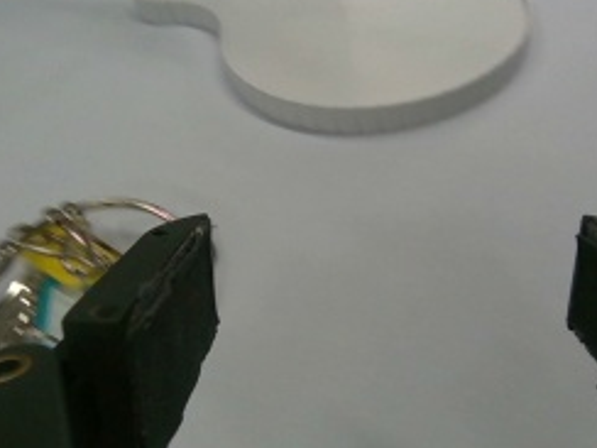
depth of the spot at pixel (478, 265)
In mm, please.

Approx. 194 mm

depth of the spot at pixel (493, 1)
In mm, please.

Approx. 283 mm

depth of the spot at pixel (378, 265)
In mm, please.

Approx. 202 mm

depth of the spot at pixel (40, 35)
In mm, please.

Approx. 364 mm

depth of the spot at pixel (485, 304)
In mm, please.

Approx. 183 mm

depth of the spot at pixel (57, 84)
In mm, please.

Approx. 321 mm

